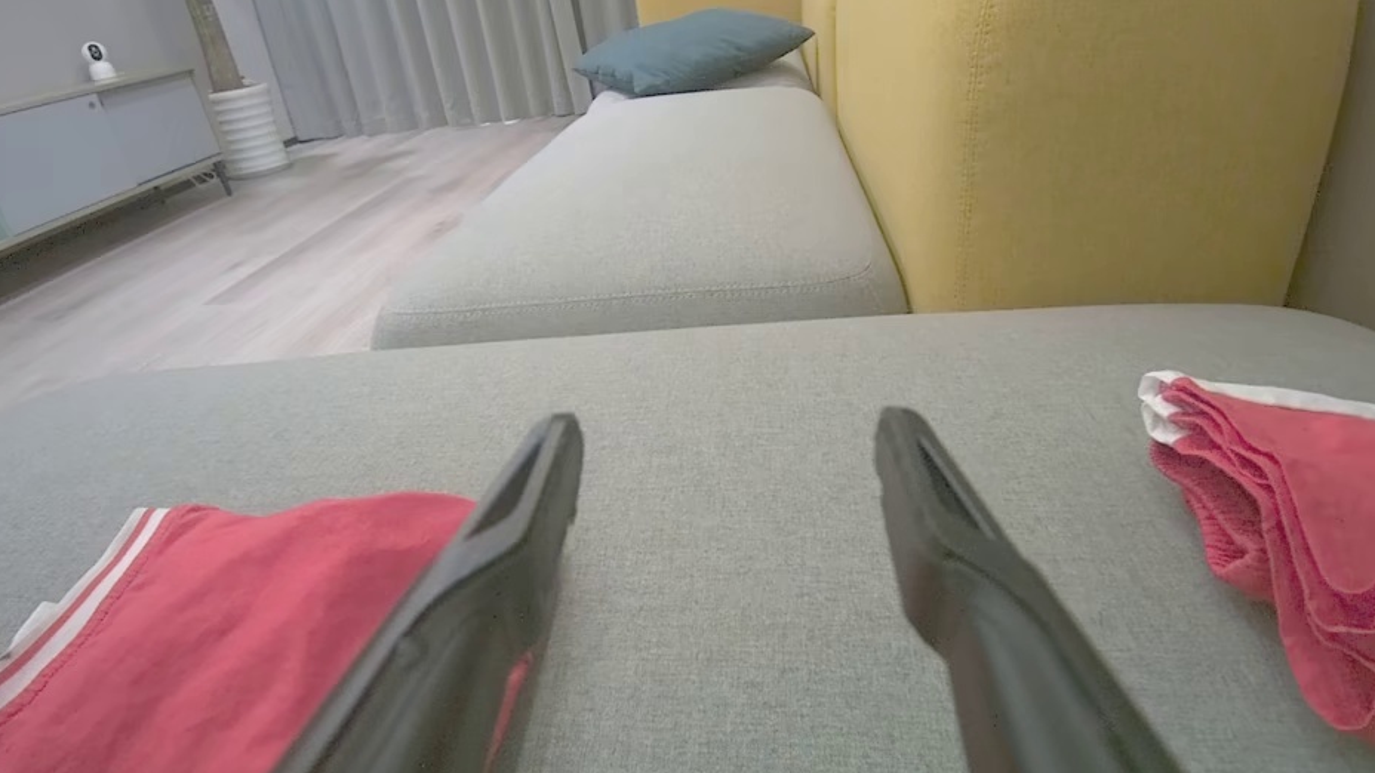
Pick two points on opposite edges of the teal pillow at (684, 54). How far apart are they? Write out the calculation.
Actual size: about 51.2 cm
Endpoints: (593, 79), (795, 25)
Size in the image = sqrt((795 - 593)^2 + (79 - 25)^2) = 209 px
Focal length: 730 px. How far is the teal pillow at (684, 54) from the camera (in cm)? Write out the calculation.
Distance = focal length * actual size / size in the image = 730 * 51.2 / 209 = 178.8 cm
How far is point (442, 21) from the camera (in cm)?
358.0
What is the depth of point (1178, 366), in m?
0.424
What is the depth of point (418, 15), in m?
3.573
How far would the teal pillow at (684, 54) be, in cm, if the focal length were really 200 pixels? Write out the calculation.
Distance = focal length * actual size / size in the image = 200 * 51.2 / 209 = 49.0 cm
